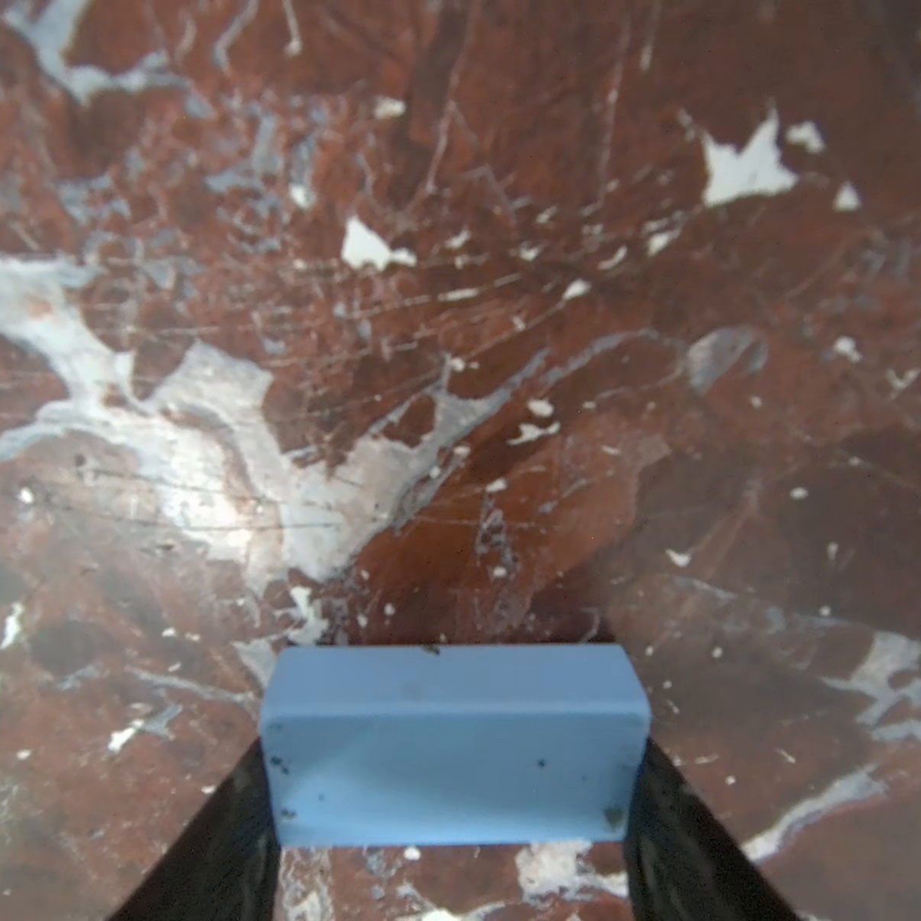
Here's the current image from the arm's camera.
Q1. Okay, and how long is the longer light blue block? (in mm) No need to be exact.
A1. 61 mm

